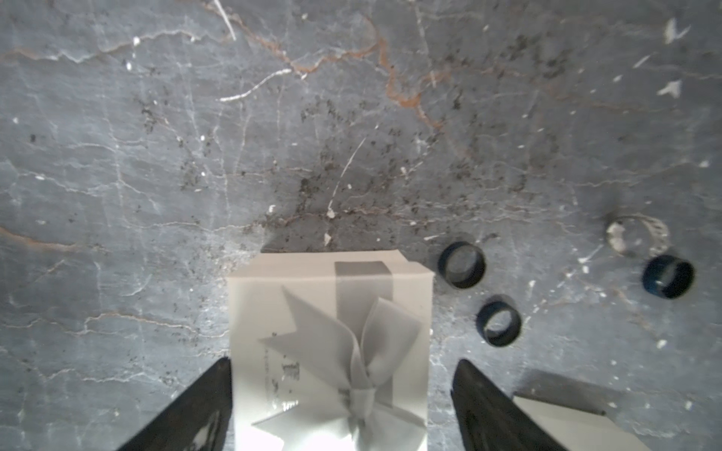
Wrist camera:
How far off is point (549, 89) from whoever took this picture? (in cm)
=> 12.0
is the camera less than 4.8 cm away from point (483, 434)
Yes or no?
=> No.
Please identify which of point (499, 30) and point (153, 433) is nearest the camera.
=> point (153, 433)
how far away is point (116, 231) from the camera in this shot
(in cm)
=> 11.5
